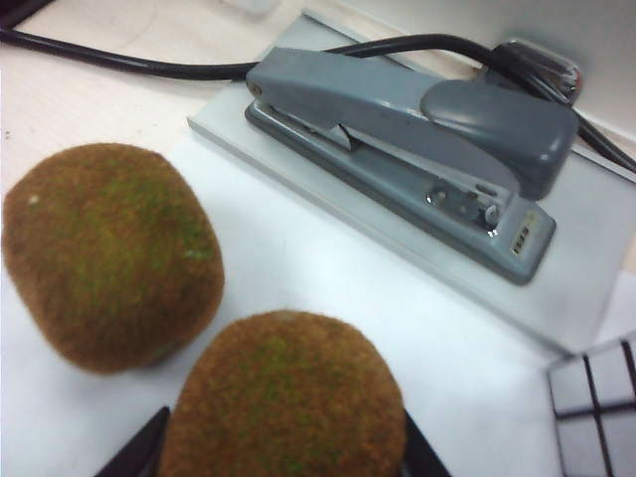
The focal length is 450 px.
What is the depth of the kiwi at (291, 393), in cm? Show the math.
True size ~ 4.2 cm
Endpoints: (181, 393), (400, 393)
Apparent size = 400 - 181 = 219 px
Distance from the camera = focal length * true size / apparent size = 450 * 4.2 / 219 = 8.6 cm
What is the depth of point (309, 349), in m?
0.086
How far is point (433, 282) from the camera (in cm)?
17.6
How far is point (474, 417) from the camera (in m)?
0.155
